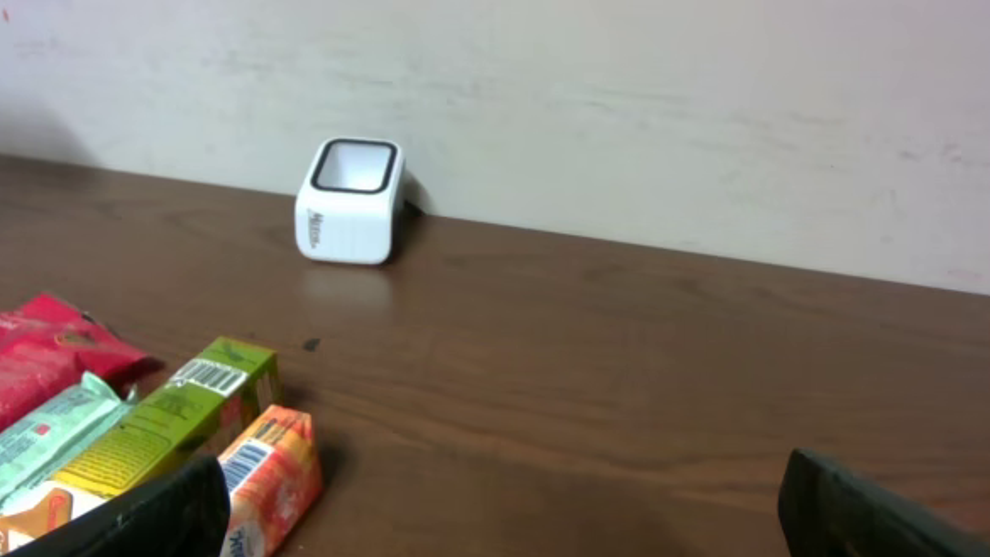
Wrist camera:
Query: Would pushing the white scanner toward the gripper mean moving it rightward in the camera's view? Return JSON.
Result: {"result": "yes"}
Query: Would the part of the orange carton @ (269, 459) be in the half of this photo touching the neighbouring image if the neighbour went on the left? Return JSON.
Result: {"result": "yes"}
